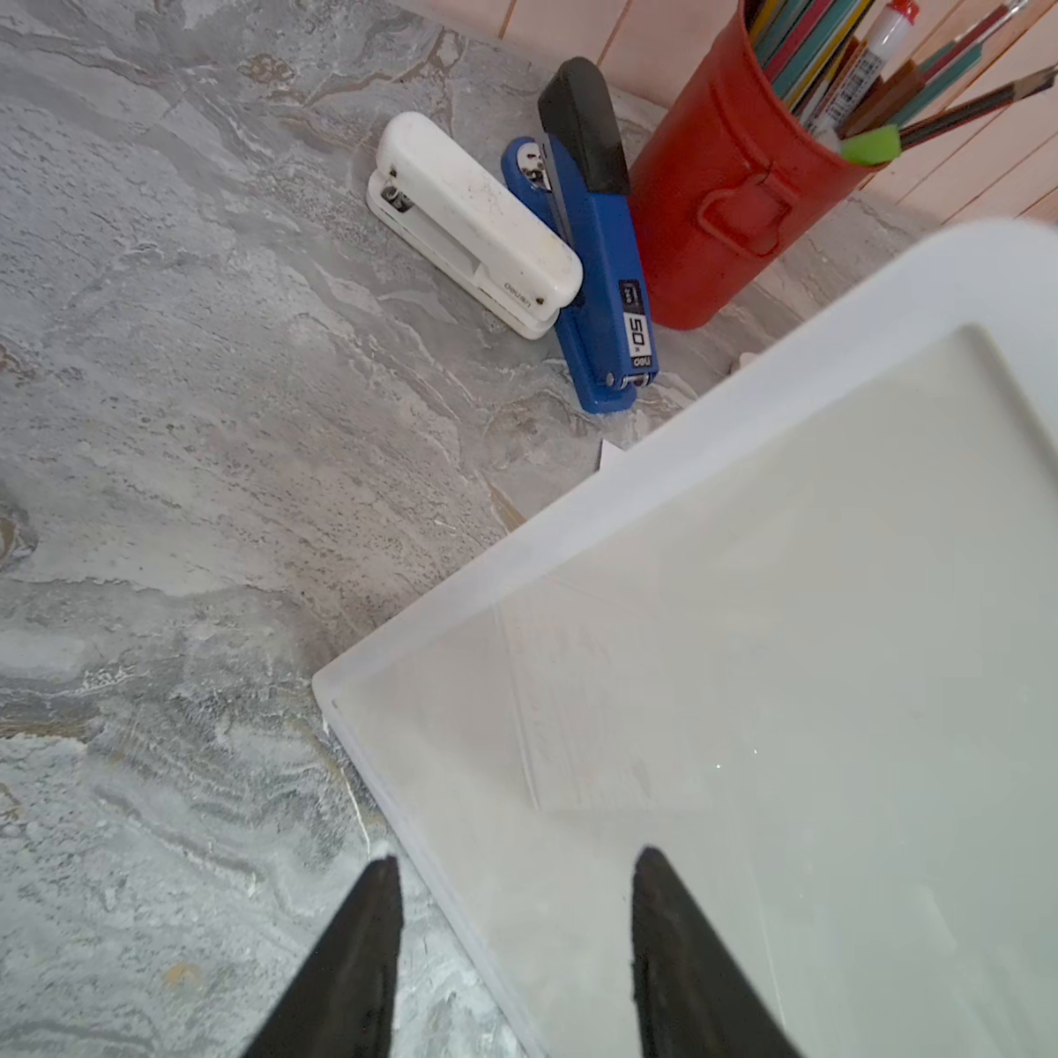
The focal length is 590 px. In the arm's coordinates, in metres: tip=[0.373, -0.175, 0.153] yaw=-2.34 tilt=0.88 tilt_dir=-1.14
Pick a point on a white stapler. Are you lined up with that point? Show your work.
White stapler: pixel (434, 192)
Where the gripper would land if lowered vertically: (360, 813)
Error right in the picture ≈ 0.004 m
Error up in the picture ≈ 0.235 m
Picture right, in the arm's axes = (cos(yaw), sin(yaw)) = (cos(-2.34), sin(-2.34)) = (-0.696, -0.718)
Picture up, in the arm's axes = (-sin(yaw), cos(yaw)) = (0.718, -0.696)
Move = error right × picture right + error up × picture up = 0.004 × (-0.696, -0.718) + 0.235 × (0.718, -0.696) = (0.166, -0.166) m
Goal = tip + move = (0.373, -0.175) + (0.166, -0.166) = (0.539, -0.341) m
Length of the move = √(0.166² + (-0.166)²) = 0.235 m
Lined up (within 0.02 m)? 0.235 ≥ 0.02, so no
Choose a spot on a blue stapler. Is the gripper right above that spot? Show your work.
Blue stapler: pixel (562, 174)
Where the gripper would land if lowered vertically: (360, 813)
Error right in the picture ≈ 0.065 m
Error up in the picture ≈ 0.268 m
Picture right, in the arm's axes = (cos(yaw), sin(yaw)) = (cos(-2.34), sin(-2.34)) = (-0.696, -0.718)
Picture up, in the arm's axes = (-sin(yaw), cos(yaw)) = (0.718, -0.696)
Move = error right × picture right + error up × picture up = 0.065 × (-0.696, -0.718) + 0.268 × (0.718, -0.696) = (0.147, -0.233) m
Goal = tip + move = (0.373, -0.175) + (0.147, -0.233) = (0.520, -0.408) m
Length of the move = √(0.147² + (-0.233)²) = 0.275 m
Lined up (within 0.02 m)? 0.275 ≥ 0.02, so no
